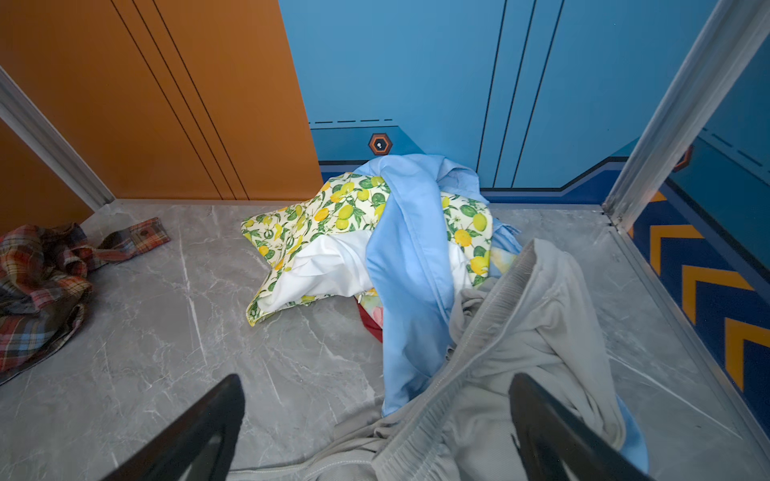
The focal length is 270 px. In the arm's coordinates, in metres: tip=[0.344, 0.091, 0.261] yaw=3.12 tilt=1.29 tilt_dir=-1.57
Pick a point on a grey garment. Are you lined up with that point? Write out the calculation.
Grey garment: pixel (525, 324)
Spot straight below the gripper: (394, 464)
Error right in the image ≈ 0.129 m
Error up in the image ≈ 0.094 m
Image right, in the arm's axes = (cos(yaw), sin(yaw)) = (cos(3.12), sin(3.12)) = (-1.000, 0.022)
Image up, in the arm's axes = (-sin(yaw), cos(yaw)) = (-0.022, -1.000)
Move = error right × image right + error up × image up = 0.129 × (-1.000, 0.022) + 0.094 × (-0.022, -1.000) = (-0.131, -0.091) m
Target = tip + move = (0.344, 0.091) + (-0.131, -0.091) = (0.213, 0.000) m
Distance to move = √((-0.131)² + (-0.091)²) = 0.160 m
Lined up (within 0.02 m)? 0.160 ≥ 0.02, so no
